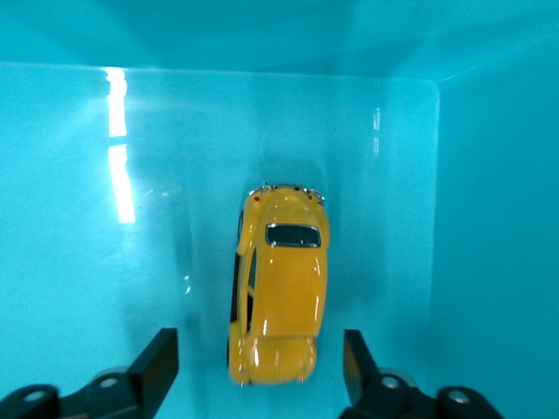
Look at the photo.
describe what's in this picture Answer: A yellow toy car sits in a shiny blue bin, with two black gripper fingers at the bottom edge of the view.
So how far is the spot at pixel (x=259, y=327) from the car @ (x=279, y=284)? Answer: 2.2cm
How far is the spot at pixel (x=230, y=359) from me, looking through this camera? Answer: 16.7cm
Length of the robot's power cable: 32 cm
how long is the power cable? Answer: The power cable is 32 cm long.
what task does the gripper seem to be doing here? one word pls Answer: Grasping
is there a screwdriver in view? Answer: No, there's no screwdriver in view.
i need the depth for the spot at pixel (x=408, y=199) Answer: 20.4cm
Need depth of the car @ (x=279, y=284) from the camera. Answer: 14.9cm
